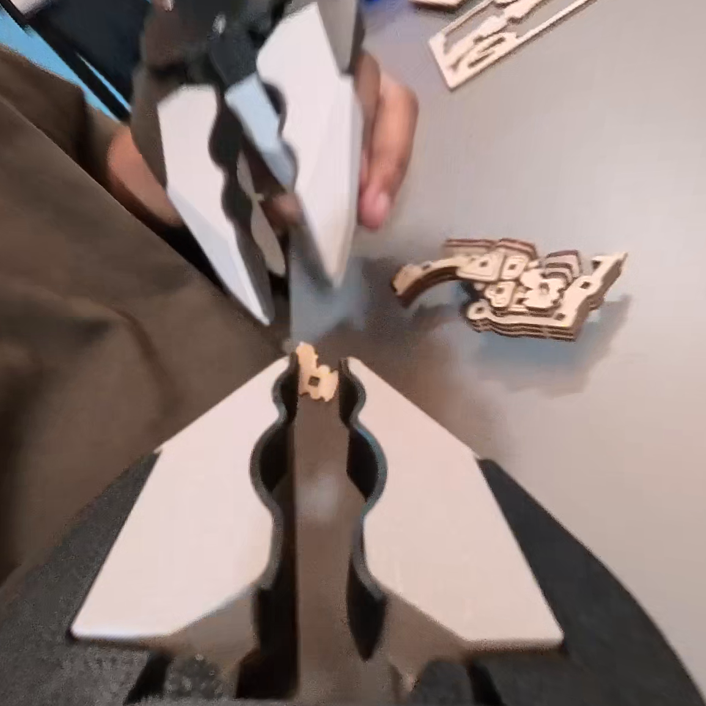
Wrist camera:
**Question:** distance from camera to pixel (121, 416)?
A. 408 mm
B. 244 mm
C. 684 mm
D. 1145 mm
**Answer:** B

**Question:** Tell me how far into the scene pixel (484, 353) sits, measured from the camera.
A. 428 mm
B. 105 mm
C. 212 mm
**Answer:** C

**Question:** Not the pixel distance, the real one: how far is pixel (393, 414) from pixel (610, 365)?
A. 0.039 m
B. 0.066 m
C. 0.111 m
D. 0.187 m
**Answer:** C

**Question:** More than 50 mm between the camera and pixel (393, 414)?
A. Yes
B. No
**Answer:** A

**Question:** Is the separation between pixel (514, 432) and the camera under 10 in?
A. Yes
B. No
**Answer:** A

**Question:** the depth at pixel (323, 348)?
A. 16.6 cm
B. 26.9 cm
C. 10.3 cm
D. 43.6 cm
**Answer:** B

